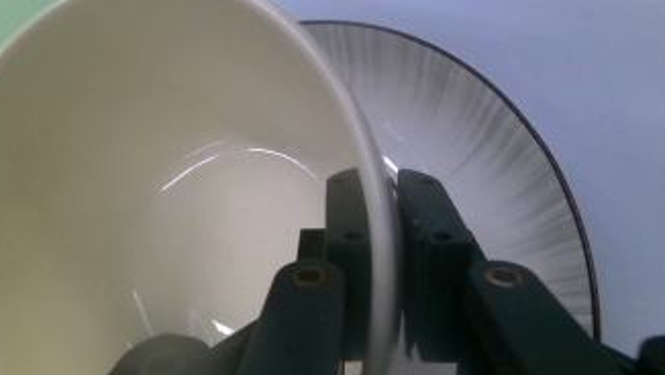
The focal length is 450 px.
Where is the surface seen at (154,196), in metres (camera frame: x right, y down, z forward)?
(-0.070, 0.004, 0.174)

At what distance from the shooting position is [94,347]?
16.3 cm

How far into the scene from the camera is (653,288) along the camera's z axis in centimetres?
12.3

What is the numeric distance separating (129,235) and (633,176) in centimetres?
17.7

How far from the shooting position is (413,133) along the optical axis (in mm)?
147

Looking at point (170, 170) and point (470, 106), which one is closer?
point (470, 106)

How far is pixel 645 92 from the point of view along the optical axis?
0.14m

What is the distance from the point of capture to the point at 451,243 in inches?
2.90

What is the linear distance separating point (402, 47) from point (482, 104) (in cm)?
3.2

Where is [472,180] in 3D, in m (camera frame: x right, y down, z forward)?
(0.043, -0.002, 0.135)

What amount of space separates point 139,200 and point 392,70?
0.357 feet

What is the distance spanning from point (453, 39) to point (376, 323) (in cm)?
12.4

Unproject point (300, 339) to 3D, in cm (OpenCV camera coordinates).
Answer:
(-0.4, 2.0, 5.8)

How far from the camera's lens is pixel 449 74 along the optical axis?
0.435 feet

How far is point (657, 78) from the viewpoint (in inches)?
5.39

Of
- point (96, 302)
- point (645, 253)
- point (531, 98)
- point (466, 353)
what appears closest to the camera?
point (466, 353)

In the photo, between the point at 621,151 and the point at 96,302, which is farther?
the point at 96,302

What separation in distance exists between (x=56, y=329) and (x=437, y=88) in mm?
161

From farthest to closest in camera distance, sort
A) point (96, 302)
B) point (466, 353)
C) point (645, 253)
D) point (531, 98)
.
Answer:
point (96, 302)
point (531, 98)
point (645, 253)
point (466, 353)

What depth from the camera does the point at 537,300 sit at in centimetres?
6.4

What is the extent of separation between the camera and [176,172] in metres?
0.17

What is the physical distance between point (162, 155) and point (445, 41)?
0.382 ft

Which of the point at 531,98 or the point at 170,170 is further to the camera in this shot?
the point at 170,170
